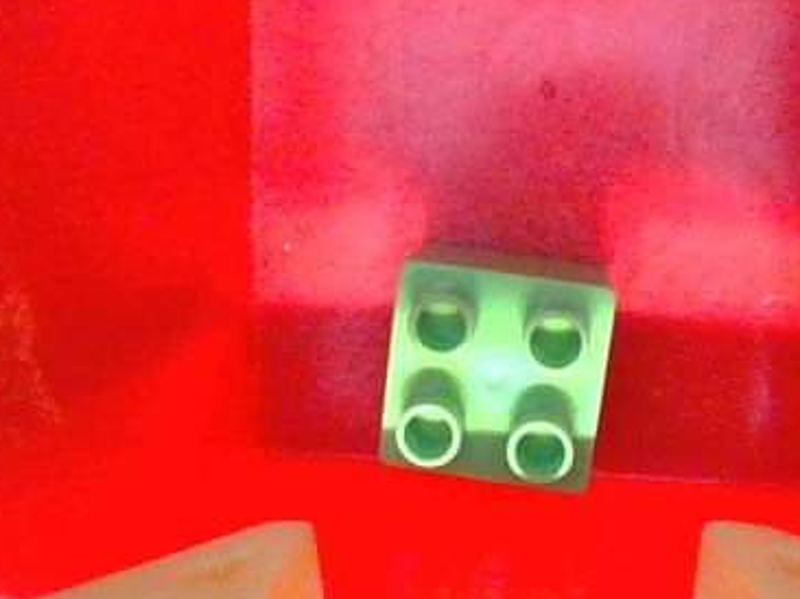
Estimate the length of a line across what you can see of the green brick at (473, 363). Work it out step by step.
True size ≈ 3.1 cm
Endpoints: (390, 351), (605, 382)
Size in pixels = sqrt((605 - 390)^2 + (382 - 351)^2) = 217 px
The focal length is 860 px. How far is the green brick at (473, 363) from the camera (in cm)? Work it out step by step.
Depth = focal length * true size / size in pixels = 860 * 3.1 / 217 = 12.3 cm
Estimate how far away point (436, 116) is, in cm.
13.8
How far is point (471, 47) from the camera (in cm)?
13.6
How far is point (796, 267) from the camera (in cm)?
13.6
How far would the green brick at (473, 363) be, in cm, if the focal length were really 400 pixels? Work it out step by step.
Depth = focal length * true size / size in pixels = 400 * 3.1 / 217 = 5.7 cm
